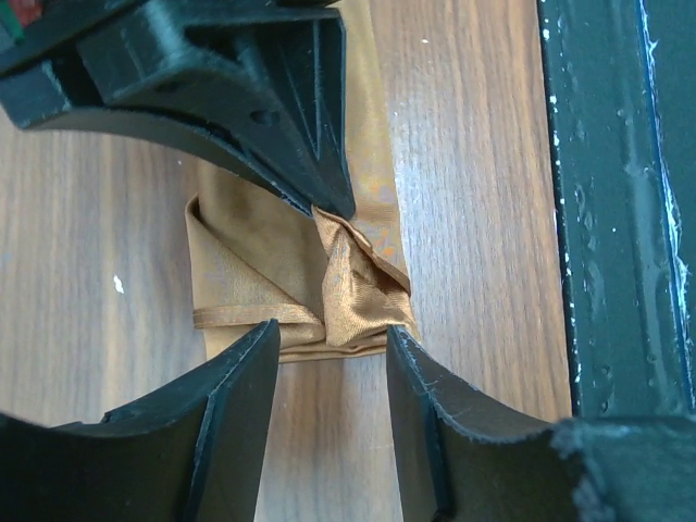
Distance of point <482, 337> relative to point <558, 357>?
[A] 20 mm
[B] 91 mm
[C] 43 mm
C
Estimate how far from the lens point <482, 337> is.
[A] 362 mm
[B] 218 mm
B
Where along the depth axis is point <191, 138>, counting from the camera?
[A] 197 mm
[B] 315 mm
[C] 124 mm
[D] 78 mm
C
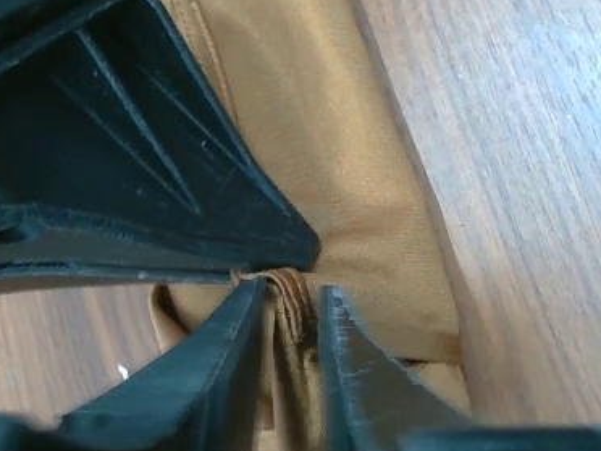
Distance of point <84, 86> relative to point <466, 68>?
[A] 42 mm
[B] 70 mm
[C] 25 mm
[D] 117 mm
D
Estimate how far from the lens point <84, 86> is.
[A] 132 mm
[B] 83 mm
[C] 52 mm
A
Where along the depth axis is point <160, 390>, counting from the camera?
[A] 266 mm
[B] 86 mm
[C] 151 mm
[D] 49 mm
B
